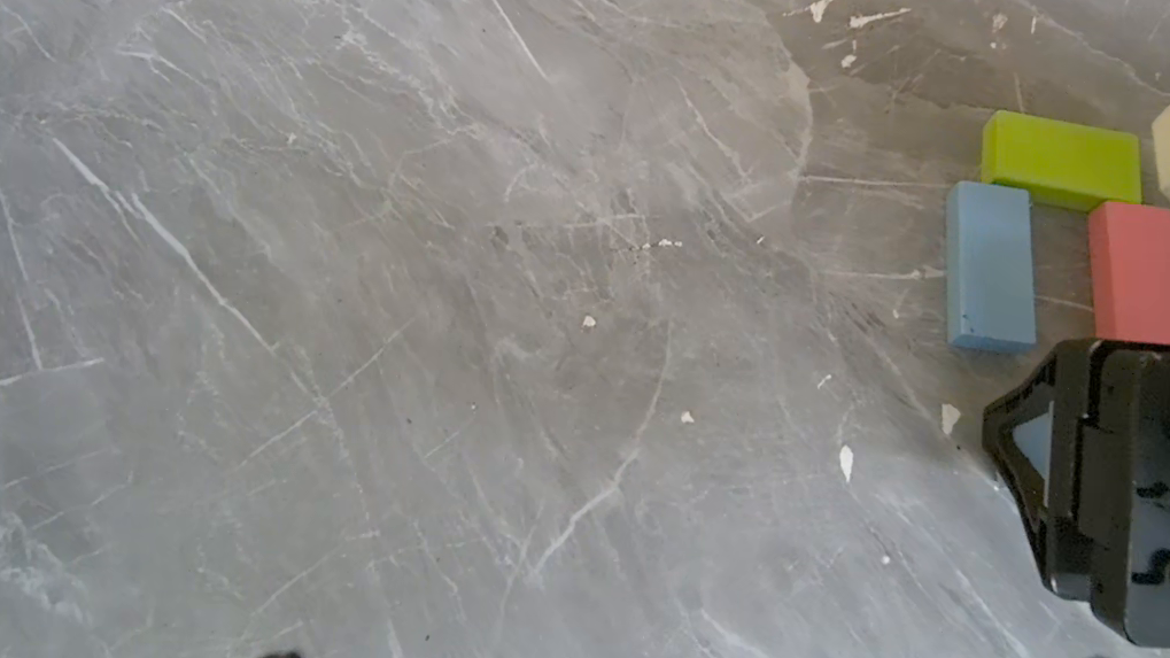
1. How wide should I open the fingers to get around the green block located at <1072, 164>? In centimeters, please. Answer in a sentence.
Width-wise, the green block located at <1072, 164> comes in at 3 cm.
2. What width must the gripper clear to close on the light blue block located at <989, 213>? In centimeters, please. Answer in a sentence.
From the image, the width of the light blue block located at <989, 213> is estimated at 3 cm.
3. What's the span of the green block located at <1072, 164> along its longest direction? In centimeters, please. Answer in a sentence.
In the real world, the longest dimension of the green block located at <1072, 164> is about 6 cm.
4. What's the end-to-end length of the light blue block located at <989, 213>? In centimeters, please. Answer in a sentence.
End to end, the light blue block located at <989, 213> spans about 6 cm.
